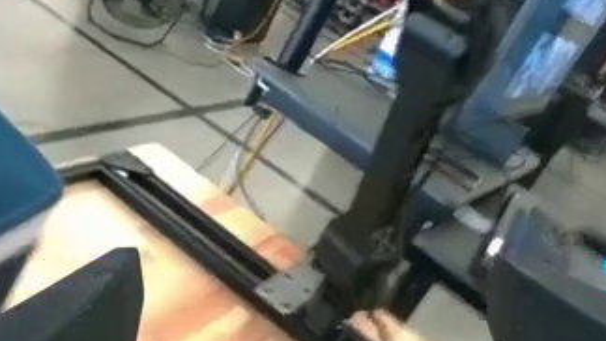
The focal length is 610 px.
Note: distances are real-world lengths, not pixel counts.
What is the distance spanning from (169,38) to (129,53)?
592mm

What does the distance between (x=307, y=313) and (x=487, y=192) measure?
0.574 metres

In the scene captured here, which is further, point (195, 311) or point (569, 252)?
point (569, 252)

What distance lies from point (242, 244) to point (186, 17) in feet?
12.500

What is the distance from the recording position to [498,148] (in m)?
1.295

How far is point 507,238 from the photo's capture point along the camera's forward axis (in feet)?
3.514

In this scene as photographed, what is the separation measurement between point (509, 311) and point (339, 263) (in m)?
0.594

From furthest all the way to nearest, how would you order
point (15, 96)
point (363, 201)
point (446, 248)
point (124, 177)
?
point (15, 96), point (446, 248), point (124, 177), point (363, 201)

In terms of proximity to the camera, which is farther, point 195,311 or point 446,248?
point 446,248

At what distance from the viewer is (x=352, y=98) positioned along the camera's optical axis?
1217 mm

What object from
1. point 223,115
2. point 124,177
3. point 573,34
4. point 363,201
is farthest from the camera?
point 223,115

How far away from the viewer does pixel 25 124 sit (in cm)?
238.3

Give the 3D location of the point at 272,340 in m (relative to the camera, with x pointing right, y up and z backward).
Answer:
(-0.038, -0.199, -0.711)

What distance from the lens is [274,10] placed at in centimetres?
439.6

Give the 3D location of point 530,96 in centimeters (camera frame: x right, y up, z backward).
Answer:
(42.8, 14.0, -117.7)

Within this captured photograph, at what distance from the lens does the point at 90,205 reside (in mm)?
771

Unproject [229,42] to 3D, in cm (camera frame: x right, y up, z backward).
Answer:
(-54.2, 92.7, -435.1)

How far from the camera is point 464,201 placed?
3.558ft

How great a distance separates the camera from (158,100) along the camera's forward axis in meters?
3.152

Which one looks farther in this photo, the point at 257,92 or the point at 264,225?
the point at 257,92

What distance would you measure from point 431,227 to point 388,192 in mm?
411

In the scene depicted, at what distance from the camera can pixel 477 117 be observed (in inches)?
39.65

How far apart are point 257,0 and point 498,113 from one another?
133.83 inches
